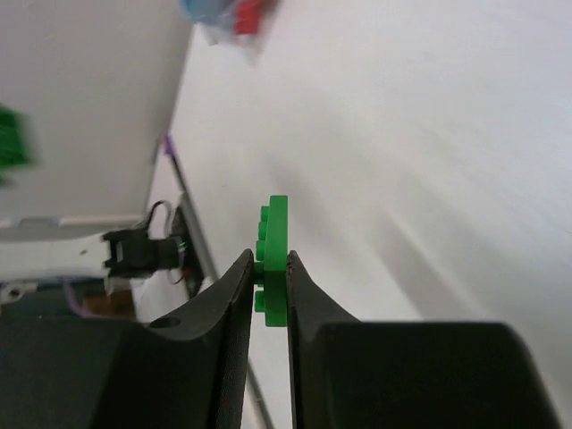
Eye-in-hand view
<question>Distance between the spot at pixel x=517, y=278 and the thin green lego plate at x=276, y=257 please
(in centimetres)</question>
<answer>roughly 15.5 cm</answer>
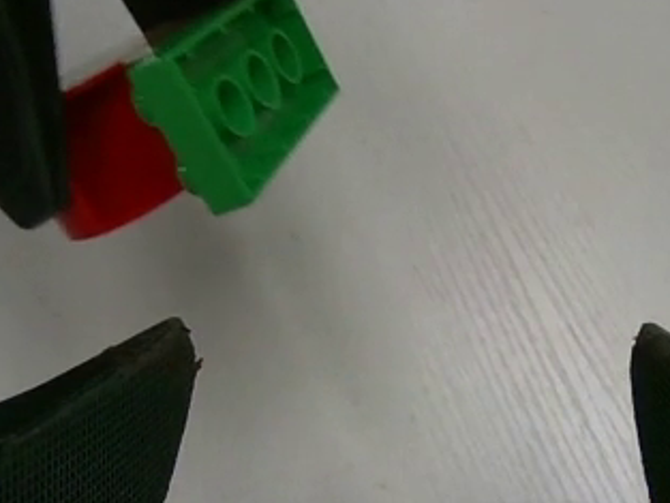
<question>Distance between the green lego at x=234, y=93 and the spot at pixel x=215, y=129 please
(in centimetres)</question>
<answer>roughly 1.3 cm</answer>
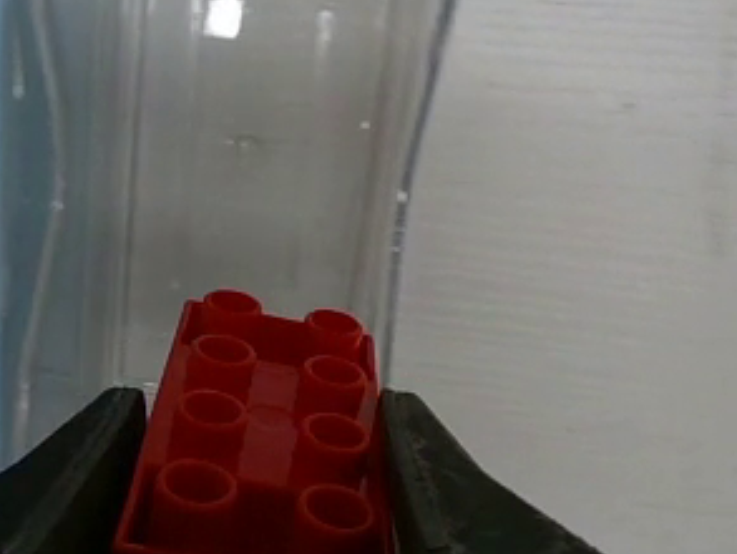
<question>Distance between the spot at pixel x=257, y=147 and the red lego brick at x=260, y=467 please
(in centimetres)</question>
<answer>roughly 14.6 cm</answer>
